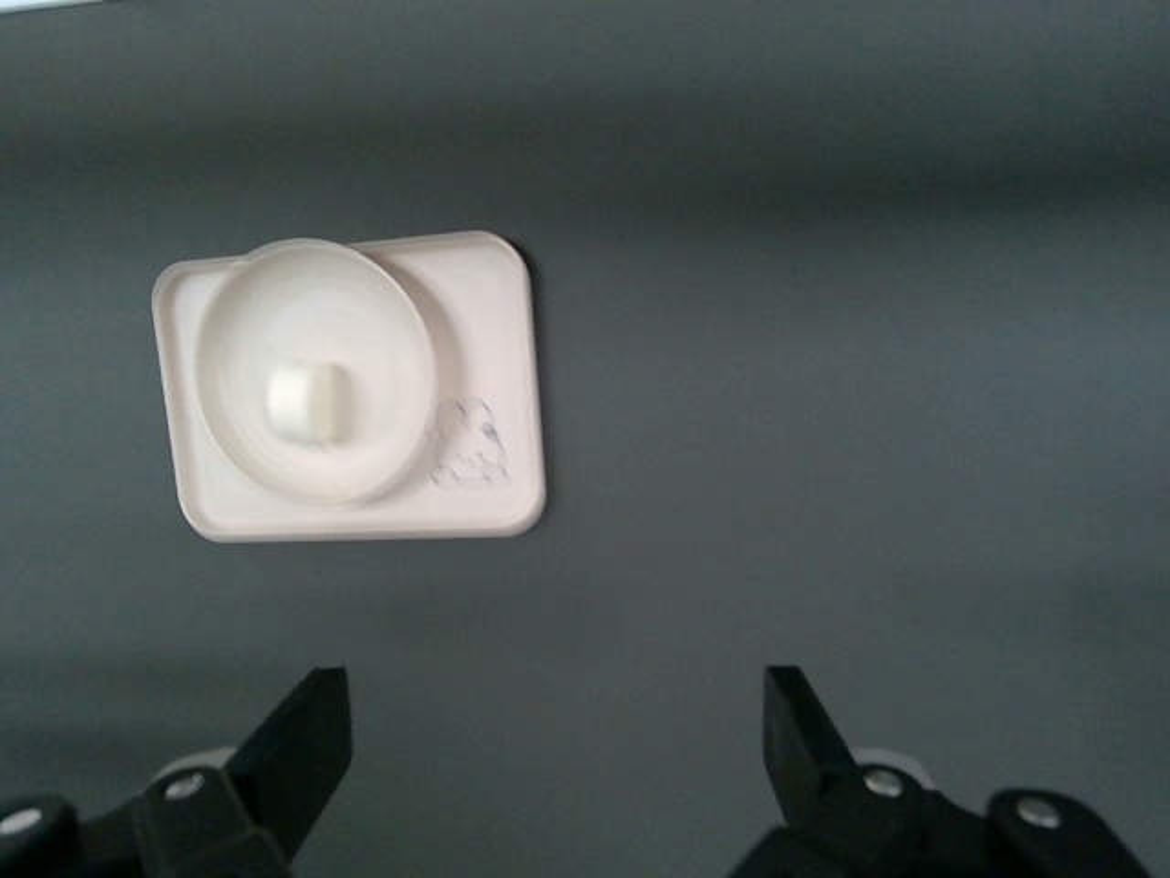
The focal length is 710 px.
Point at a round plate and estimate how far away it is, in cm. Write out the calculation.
Location: (298, 302)
Edge pixels: (316, 240), (316, 502)
Apparent span = 502 - 240 = 262 px
Actual span ≈ 20.2 cm
Depth = focal length * actual span / apparent span = 710 * 20.2 / 262 = 54.7 cm
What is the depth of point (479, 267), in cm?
51.7
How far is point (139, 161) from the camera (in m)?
0.554
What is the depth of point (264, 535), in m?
0.573
